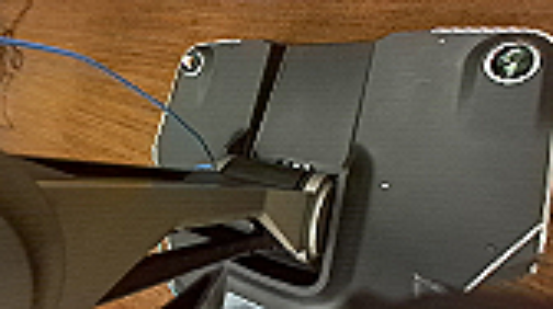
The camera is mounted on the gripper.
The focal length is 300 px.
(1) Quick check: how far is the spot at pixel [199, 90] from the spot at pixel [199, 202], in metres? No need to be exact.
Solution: 0.45
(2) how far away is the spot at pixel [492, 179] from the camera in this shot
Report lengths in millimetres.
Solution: 368
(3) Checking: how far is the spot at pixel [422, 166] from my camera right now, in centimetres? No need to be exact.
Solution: 40
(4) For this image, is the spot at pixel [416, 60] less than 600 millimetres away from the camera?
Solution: Yes.
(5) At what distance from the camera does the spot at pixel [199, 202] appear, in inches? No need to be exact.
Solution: 9
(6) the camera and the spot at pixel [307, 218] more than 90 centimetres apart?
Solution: No.
